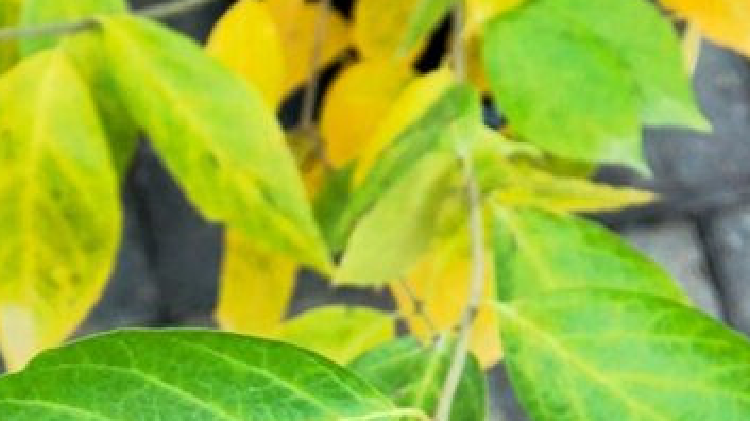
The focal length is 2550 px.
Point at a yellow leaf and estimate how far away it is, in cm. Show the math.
Location: (41, 205)
Opposite edges: (20, 366), (45, 52)
Size in the image = sqrt((45 - 20)**2 + (366 - 52)**2) = 315 px
Physical size ~ 7.9 cm
Distance from the camera = focal length * physical size / size in the image = 2550 * 7.9 / 315 = 64.0 cm
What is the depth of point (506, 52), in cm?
60.5
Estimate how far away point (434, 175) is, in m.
0.589
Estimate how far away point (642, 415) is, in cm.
52.9
